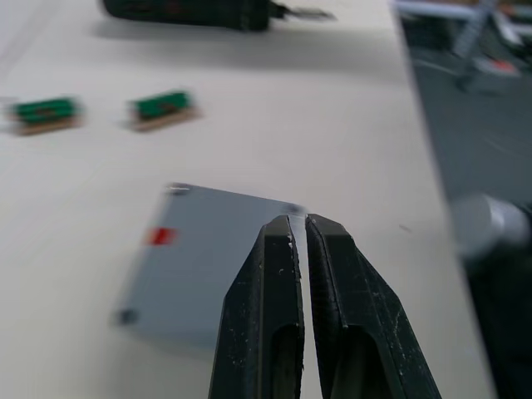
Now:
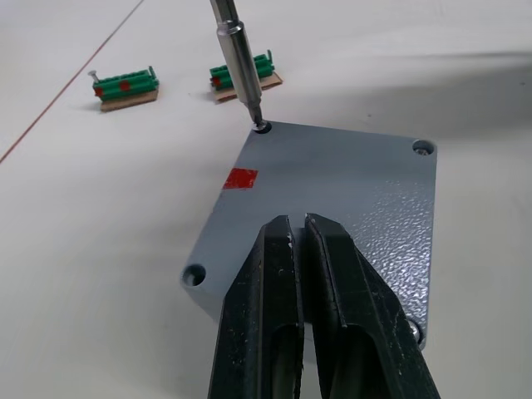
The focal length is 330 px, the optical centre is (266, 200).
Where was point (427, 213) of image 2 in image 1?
hidden
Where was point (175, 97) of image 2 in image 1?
[98, 123]
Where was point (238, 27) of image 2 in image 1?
moved
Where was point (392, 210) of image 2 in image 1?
hidden
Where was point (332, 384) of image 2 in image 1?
on the gripper
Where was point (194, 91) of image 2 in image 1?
[116, 119]
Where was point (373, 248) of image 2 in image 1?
hidden
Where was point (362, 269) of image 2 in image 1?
on the gripper
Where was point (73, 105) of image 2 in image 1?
out of view
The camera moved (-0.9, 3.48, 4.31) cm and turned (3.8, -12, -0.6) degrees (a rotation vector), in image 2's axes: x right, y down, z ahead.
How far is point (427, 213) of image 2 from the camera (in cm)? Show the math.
Same point in image 1: hidden, so can't triangulate
Depth ≈ 10.4 cm
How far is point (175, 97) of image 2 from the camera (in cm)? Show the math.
Same point in image 1: (98, 123)
Lens distortion: small
Corrected for the turn = (98, 123) rotated by (-3.8, 12, 0.6) degrees = (180, 150)
Shift in y = 150 − 97 = 53 px
Pixels from centre = 150 − 200 = -50 px
Depth = (focal length × move down − pixels from centre × move ahead) ÷ shift = (330 × 3.48 − (-50) × 4.31) ÷ 53 = (1148.4 − (-215.5)) ÷ 53 = 1363.9 ÷ 53 = 25.7 cm
